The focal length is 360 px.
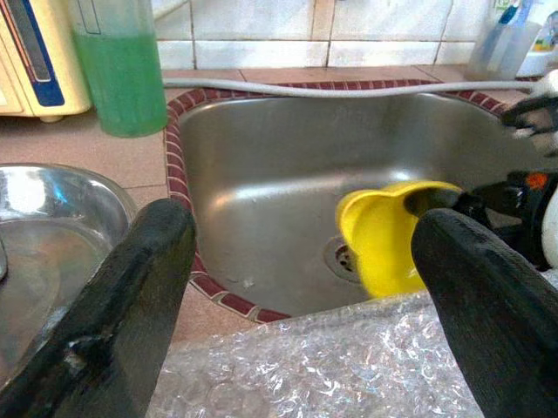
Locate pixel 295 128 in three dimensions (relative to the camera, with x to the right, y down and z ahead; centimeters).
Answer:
(1.9, -10.5, 46.3)

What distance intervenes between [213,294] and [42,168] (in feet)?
0.40

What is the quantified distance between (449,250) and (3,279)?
19.6 cm

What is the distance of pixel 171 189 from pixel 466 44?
1.810 feet

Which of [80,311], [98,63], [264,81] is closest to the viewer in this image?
[80,311]

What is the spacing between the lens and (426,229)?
0.10 m

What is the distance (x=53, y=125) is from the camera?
1.005 ft

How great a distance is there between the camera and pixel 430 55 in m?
0.56

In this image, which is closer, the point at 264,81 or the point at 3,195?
the point at 3,195

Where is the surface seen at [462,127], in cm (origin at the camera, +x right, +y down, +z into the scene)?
(25.0, -11.1, 48.1)

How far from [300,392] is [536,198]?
158 millimetres

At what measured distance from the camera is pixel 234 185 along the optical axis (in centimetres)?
47.1

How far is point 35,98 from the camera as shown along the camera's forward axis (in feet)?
0.90

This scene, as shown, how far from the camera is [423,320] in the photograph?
0.506ft

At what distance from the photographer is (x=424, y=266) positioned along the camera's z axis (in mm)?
99

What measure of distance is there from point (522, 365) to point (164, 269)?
0.233 feet

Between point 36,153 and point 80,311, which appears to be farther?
point 36,153

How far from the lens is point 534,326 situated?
0.197ft

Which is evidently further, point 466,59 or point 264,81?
point 466,59

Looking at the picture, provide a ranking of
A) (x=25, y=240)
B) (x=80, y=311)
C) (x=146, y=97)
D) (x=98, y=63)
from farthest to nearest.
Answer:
(x=146, y=97) → (x=98, y=63) → (x=25, y=240) → (x=80, y=311)

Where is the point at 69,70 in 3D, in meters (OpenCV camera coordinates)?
(-0.165, -0.108, 0.273)

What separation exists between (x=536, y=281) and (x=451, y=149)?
1.595 feet

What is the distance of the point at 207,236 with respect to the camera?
1.357ft
